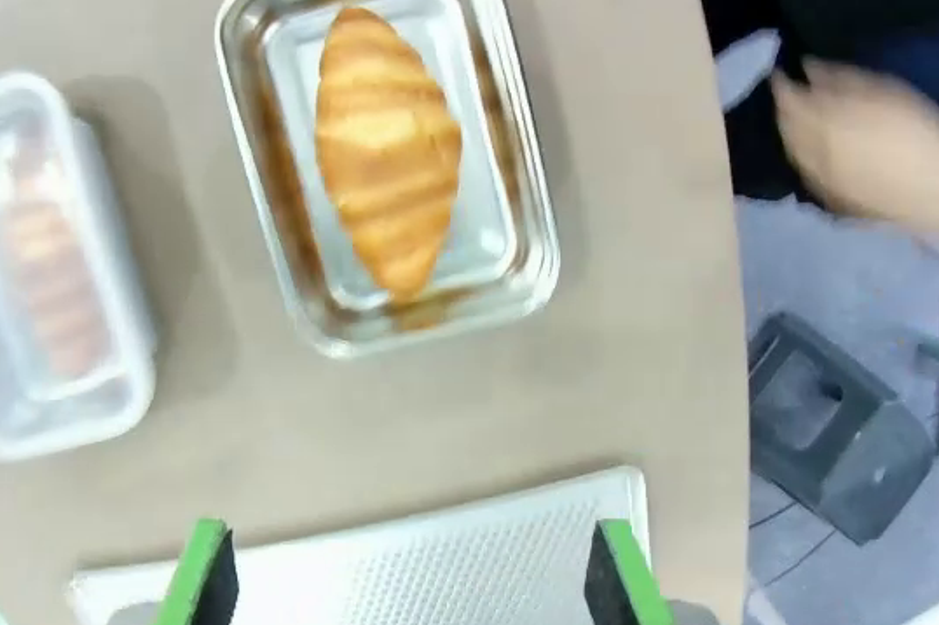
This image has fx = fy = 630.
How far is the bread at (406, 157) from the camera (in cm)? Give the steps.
Real span ≈ 6.8 cm
Opposite edges: (316, 157), (461, 157)
Span in the image = 461 − 316 = 145 px
Depth = focal length × real span ÷ span in the image = 630 × 6.8 ÷ 145 = 29.5 cm
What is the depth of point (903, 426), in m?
0.900
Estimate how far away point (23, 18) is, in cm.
28.4
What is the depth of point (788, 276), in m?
1.259
